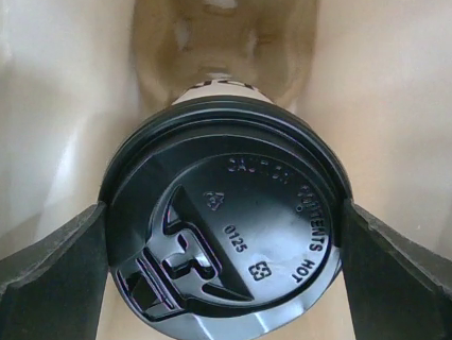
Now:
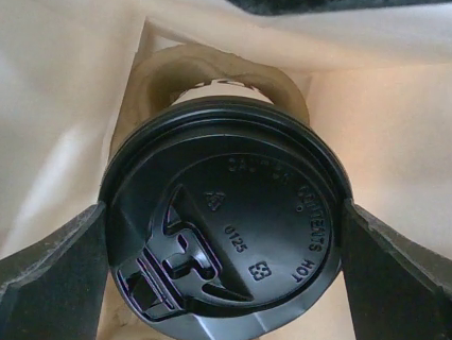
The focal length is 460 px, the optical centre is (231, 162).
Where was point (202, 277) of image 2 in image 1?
moved
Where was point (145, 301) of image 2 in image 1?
moved
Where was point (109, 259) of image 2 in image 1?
on the gripper
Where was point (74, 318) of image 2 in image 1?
on the gripper
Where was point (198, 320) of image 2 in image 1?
moved
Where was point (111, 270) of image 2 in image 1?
on the gripper
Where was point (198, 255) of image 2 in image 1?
moved
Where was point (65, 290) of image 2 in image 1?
on the gripper
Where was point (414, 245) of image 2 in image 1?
on the gripper
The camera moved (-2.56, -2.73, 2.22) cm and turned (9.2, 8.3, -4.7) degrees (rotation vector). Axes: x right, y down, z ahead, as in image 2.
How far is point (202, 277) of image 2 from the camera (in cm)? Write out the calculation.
In image 1: it moved, so can't triangulate
Depth by eye ≈ 14.8 cm
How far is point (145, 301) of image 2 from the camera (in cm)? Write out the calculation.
In image 1: it moved, so can't triangulate
Depth by eye ≈ 14.9 cm
